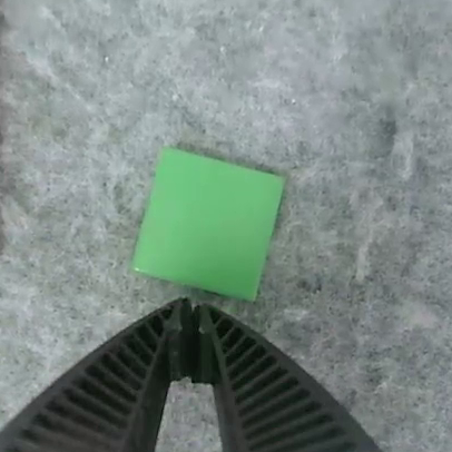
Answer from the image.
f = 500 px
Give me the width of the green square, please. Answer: About 3.6 cm.
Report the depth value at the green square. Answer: About 14.1 cm.
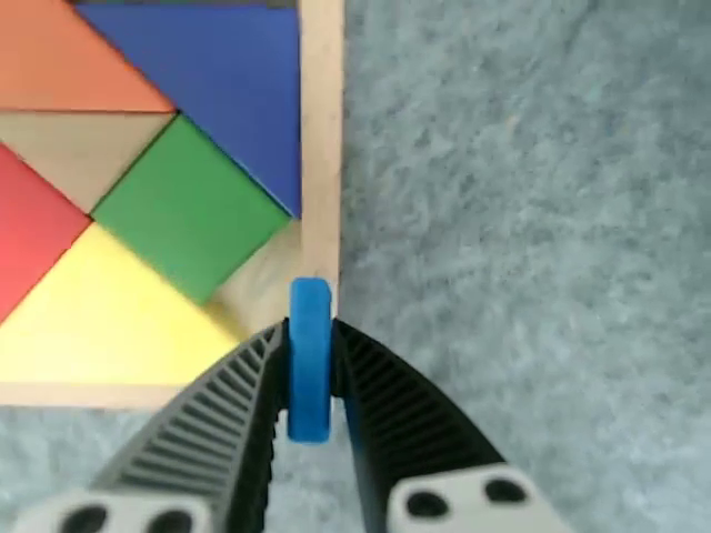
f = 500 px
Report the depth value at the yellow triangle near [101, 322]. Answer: About 13.8 cm.
